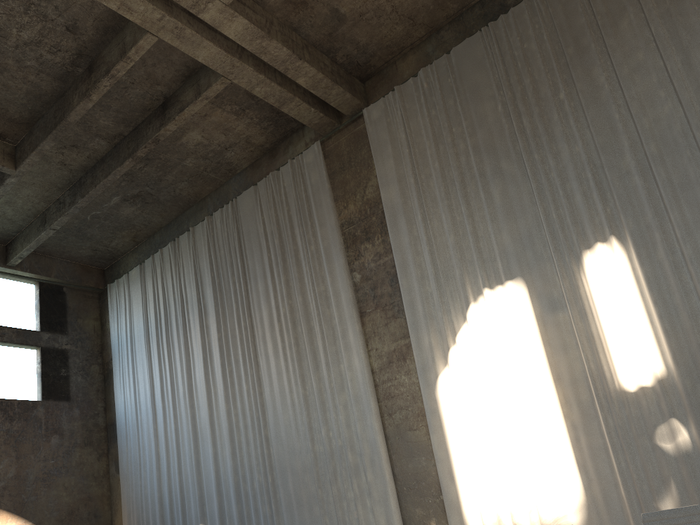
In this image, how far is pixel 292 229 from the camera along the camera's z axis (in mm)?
12439

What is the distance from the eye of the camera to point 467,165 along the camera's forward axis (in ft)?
33.4

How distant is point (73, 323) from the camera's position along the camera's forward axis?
16.0 m

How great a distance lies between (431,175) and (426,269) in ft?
5.26

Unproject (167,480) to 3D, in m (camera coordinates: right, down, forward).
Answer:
(-4.03, 4.78, 13.11)

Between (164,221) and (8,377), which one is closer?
(164,221)

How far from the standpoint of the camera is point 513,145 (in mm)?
9743

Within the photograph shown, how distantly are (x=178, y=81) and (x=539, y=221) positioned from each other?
6.73m

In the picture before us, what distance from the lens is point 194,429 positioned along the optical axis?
12952 millimetres

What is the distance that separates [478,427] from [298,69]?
6597 mm

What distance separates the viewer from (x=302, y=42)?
10992 mm

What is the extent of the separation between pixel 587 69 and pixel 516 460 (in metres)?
5.68

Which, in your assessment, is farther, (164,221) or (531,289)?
(164,221)

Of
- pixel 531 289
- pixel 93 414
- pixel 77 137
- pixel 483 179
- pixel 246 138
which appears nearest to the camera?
pixel 531 289

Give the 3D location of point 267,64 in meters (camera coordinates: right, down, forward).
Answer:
(-1.42, -3.36, 11.15)

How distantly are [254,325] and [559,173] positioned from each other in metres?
6.51

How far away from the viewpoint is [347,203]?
39.0ft

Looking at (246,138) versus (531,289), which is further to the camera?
(246,138)

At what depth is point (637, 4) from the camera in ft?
29.8

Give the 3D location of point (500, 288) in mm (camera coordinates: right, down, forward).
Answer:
(2264, 388, 9290)

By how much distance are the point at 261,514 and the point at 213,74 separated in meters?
7.93

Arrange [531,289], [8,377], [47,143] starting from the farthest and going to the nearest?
[8,377], [47,143], [531,289]

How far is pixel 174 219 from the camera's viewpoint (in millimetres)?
15407
